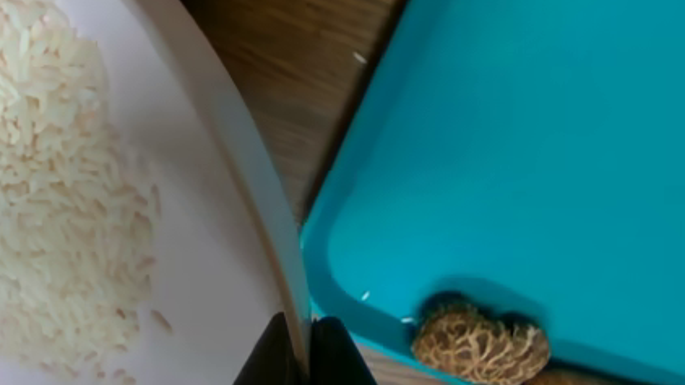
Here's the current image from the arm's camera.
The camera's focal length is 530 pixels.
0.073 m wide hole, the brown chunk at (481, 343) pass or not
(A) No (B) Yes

B

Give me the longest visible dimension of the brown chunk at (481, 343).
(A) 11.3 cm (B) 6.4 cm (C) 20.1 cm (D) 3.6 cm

B

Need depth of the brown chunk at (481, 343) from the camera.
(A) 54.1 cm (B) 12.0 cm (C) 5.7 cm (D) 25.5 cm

D

